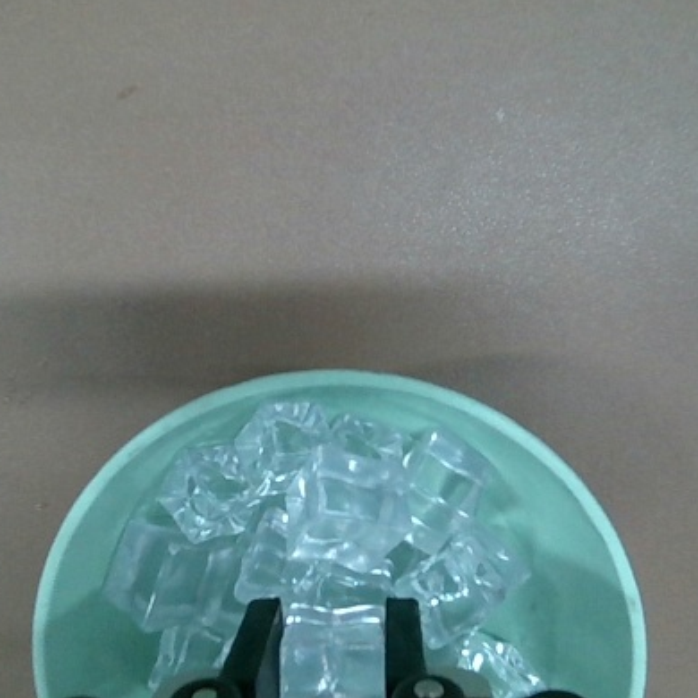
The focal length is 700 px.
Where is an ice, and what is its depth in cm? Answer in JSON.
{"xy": [208, 494], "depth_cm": 17.1}
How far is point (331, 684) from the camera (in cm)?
17.8
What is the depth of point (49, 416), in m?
0.198
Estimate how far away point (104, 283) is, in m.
0.191
